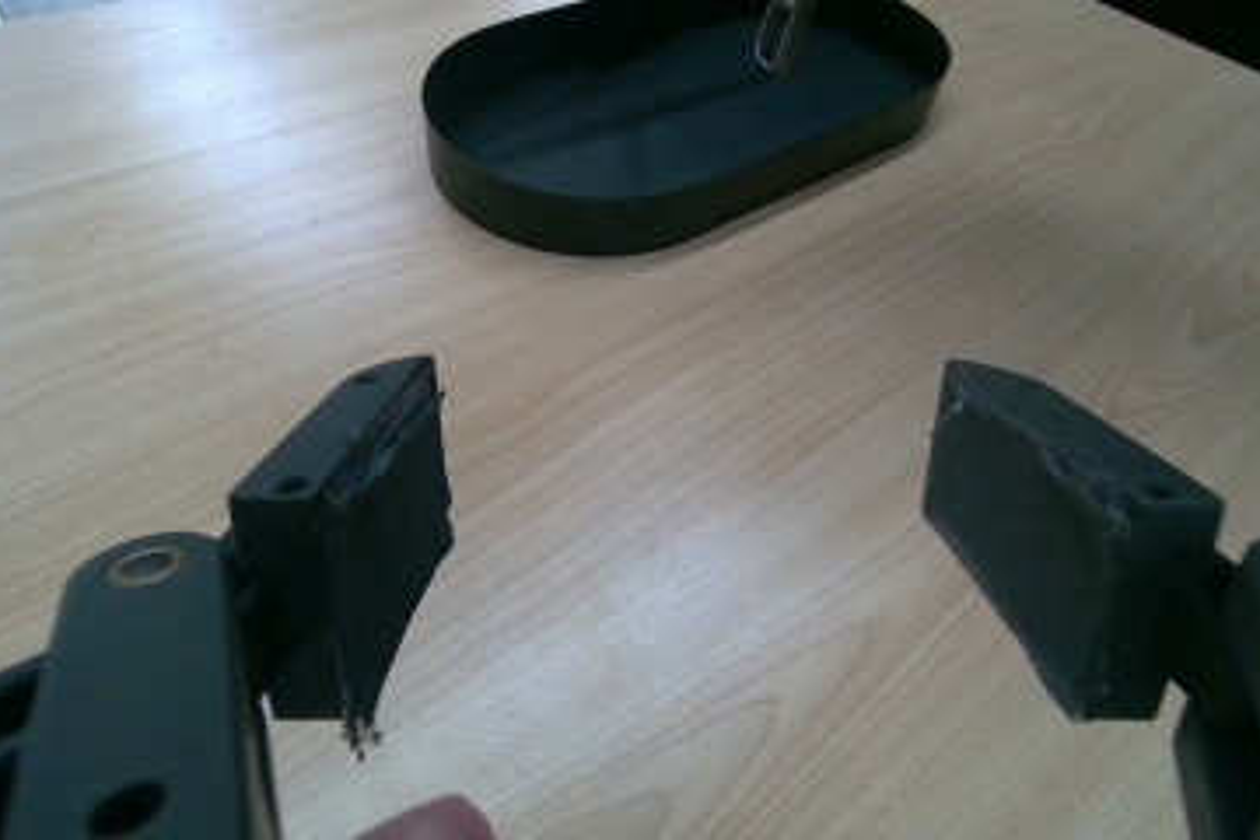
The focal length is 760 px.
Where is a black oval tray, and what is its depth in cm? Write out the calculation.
Position in the image: (617, 131)
Opposite edges: (428, 127), (918, 127)
Apparent size = 918 − 428 = 490 px
Actual size ≈ 24.6 cm
Depth = focal length × actual size / apparent size = 760 × 24.6 / 490 = 38.2 cm
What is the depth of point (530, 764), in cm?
19.3
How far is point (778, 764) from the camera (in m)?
0.198
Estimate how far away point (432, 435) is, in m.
0.103
